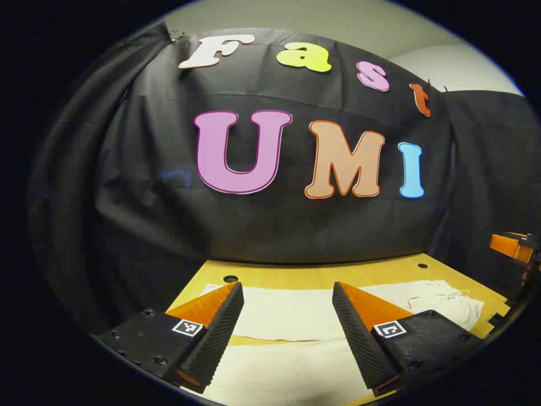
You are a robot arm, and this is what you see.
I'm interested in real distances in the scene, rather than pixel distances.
- What is the distance between the spot at <284, 186> and the spot at <346, 178>, measured point to point?
- The distance is about 19.9 cm.
- Range to the spot at <310, 168>?
- The depth is 51.9 cm.
- Estimate, in the real 3D scene, the distance from the spot at <332, 217> to the spot at <310, 168>.
- Around 19.8 cm, point to point.
- Tell me the distance between the camera and the spot at <145, 266>.
- Looks like 54.7 cm.
